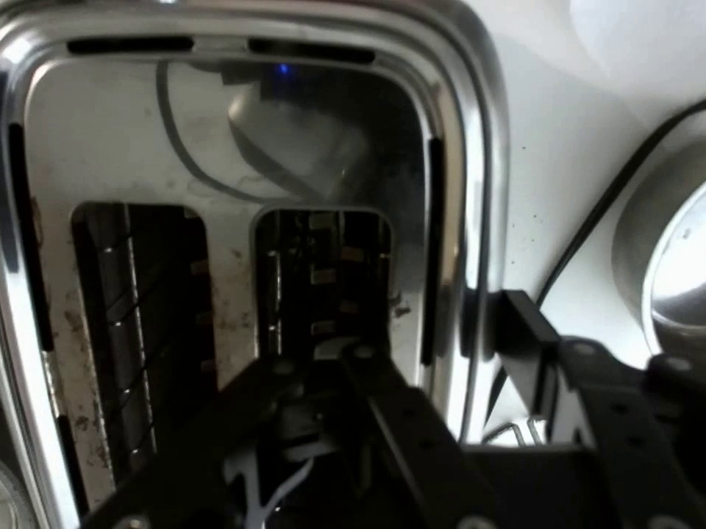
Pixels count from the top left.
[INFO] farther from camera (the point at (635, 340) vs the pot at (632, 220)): The point at (635, 340).
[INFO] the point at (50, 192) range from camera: 13.4 cm.
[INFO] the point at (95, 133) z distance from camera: 12.9 cm.
